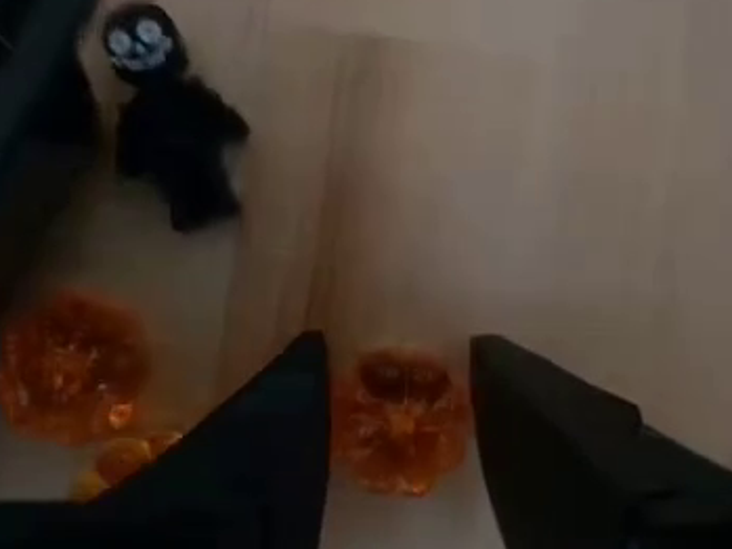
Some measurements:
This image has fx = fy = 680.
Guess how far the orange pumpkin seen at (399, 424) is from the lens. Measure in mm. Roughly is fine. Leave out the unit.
112
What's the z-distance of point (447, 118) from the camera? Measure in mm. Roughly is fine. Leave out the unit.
113
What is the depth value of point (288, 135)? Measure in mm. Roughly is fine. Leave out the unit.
112
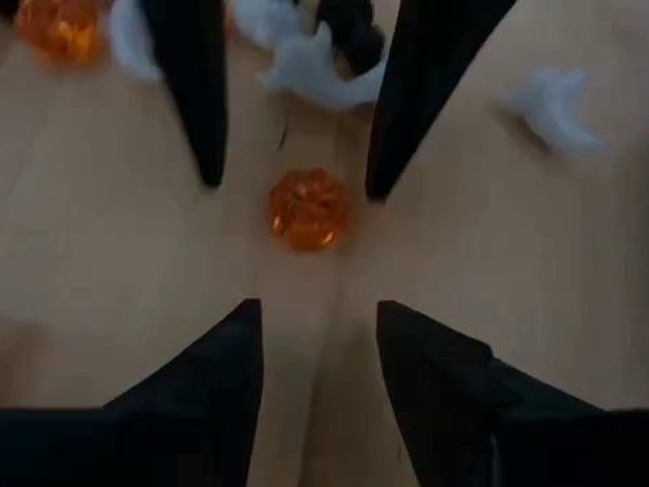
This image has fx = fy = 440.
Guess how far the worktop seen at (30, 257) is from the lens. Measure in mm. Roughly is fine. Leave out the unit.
112
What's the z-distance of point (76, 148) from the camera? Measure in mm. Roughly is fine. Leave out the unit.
125
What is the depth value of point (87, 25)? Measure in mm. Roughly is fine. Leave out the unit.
134
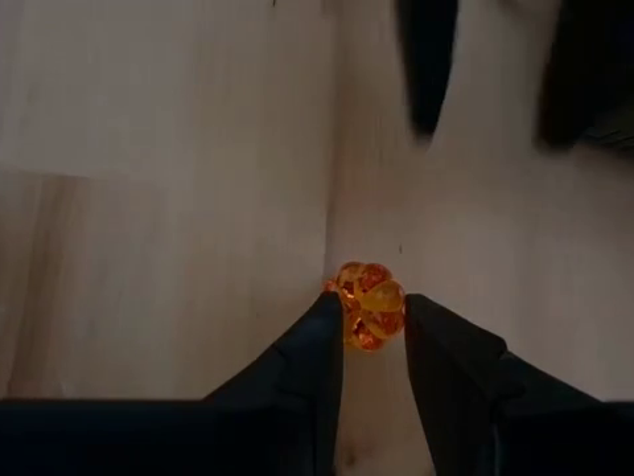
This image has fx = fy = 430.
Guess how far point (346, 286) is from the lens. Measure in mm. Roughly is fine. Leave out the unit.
114
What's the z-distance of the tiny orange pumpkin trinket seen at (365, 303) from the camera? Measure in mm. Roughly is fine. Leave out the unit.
111
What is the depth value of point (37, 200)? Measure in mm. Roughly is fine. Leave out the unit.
122
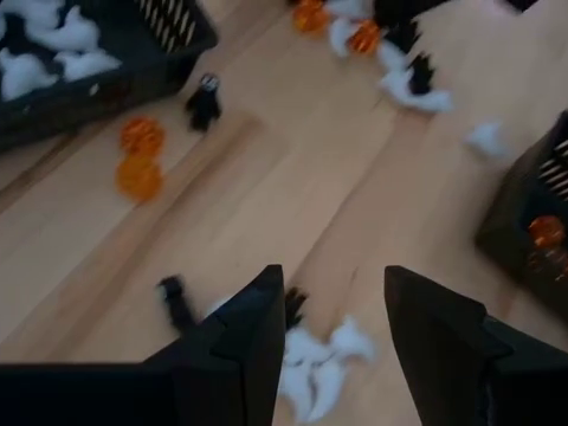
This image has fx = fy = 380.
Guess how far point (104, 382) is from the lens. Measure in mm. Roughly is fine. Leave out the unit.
35
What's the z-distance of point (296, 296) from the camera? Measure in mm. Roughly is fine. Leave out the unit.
216
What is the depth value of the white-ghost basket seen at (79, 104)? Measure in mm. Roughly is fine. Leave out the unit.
190
